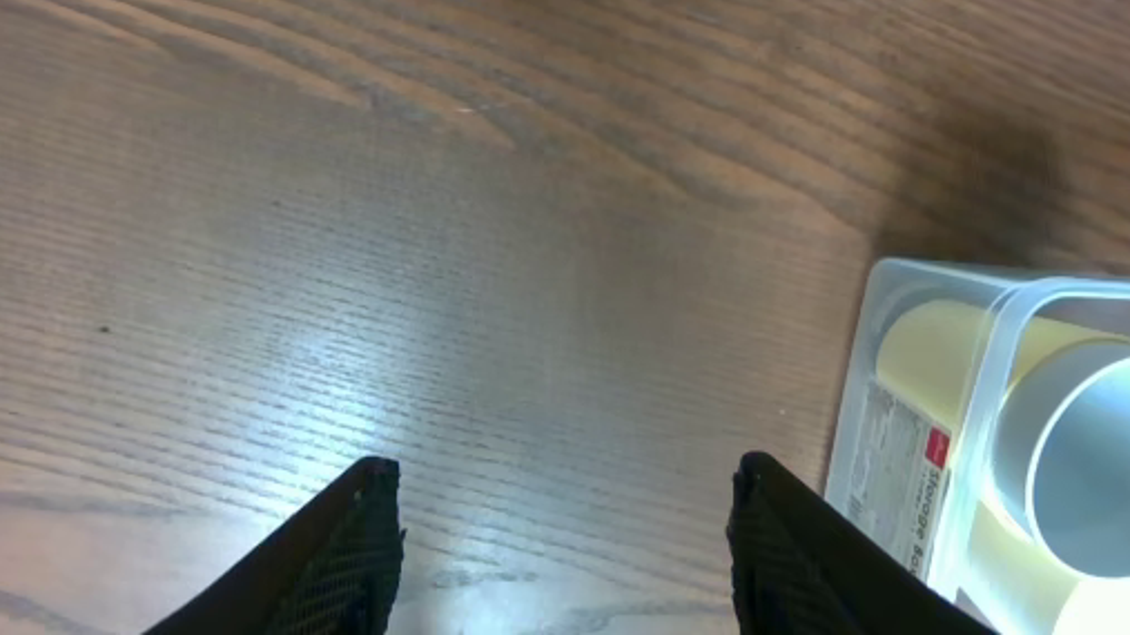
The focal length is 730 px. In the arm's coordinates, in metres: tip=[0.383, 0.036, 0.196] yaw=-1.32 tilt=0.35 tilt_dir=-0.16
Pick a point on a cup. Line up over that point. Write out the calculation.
Cup: at (1115, 457)
Where the gripper would land: (474, 246)
Gap right in the image ≈ 0.209 m
Gap up in the image ≈ -0.058 m
Image right, in the arm's axes = (cos(yaw), sin(yaw)) = (cos(-1.32), sin(-1.32)) = (0.248, -0.969)
Image up, in the arm's axes = (-sin(yaw), cos(yaw)) = (0.969, 0.248)
Move = gap right · image right + gap up · image up = 0.209 · (0.248, -0.969) + (-0.058) · (0.969, 0.248) = (-0.004, -0.217) m
Goal = tip + move = (0.383, 0.036) + (-0.004, -0.217) = (0.379, -0.181) m
Length of the move = √((-0.004)² + (-0.217)²) = 0.217 m
Lined up already (within 0.02 m)? 0.217 ≥ 0.02, so no
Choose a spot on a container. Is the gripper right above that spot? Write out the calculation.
Container: at (908, 477)
Where the gripper would land: (474, 246)
Gap right in the image ≈ 0.154 m
Gap up in the image ≈ -0.076 m
Image right, in the arm's axes = (cos(yaw), sin(yaw)) = (cos(-1.32), sin(-1.32)) = (0.248, -0.969)
Image up, in the arm's axes = (-sin(yaw), cos(yaw)) = (0.969, 0.248)
Move = gap right · image right + gap up · image up = 0.154 · (0.248, -0.969) + (-0.076) · (0.969, 0.248) = (-0.035, -0.168) m
Goal = tip + move = (0.383, 0.036) + (-0.035, -0.168) = (0.348, -0.132) m
Length of the move = √((-0.035)² + (-0.168)²) = 0.172 m
Lined up (within 0.02 m)? 0.172 ≥ 0.02, so no
